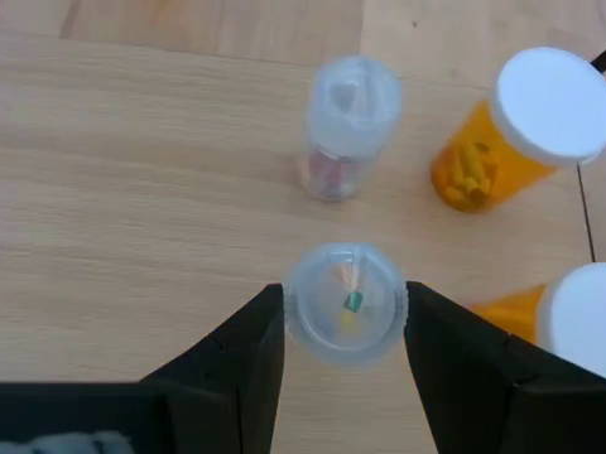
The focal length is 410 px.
Distance from camera to the translucent cap at (x=346, y=304): does it exceed 20 cm? Return a boolean.
false
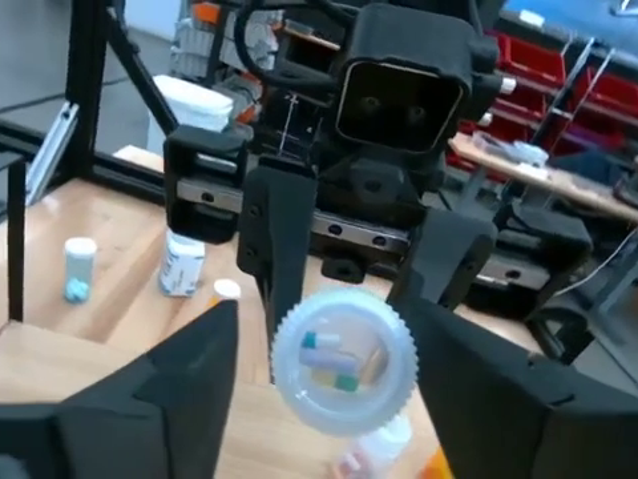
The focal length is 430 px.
Distance from camera to the spot at (x=204, y=101): does it exceed 400 cm? Return a boolean.
false
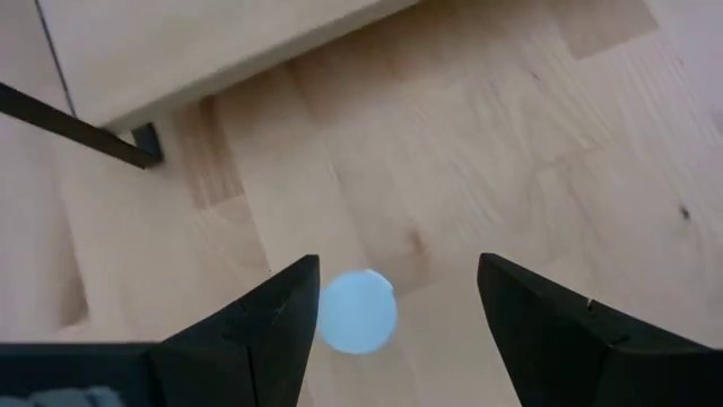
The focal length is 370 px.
Distance from camera to the spot at (x=113, y=89): does it exceed 31 cm? Return a boolean.
false
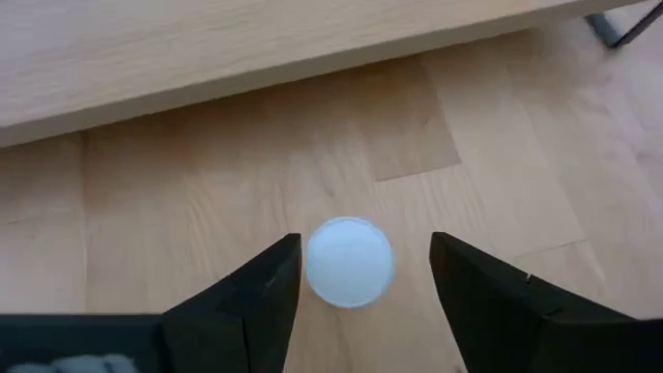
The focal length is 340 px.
Distance from camera to the spot at (x=495, y=48): does it exceed 30 cm? Return a boolean.
false
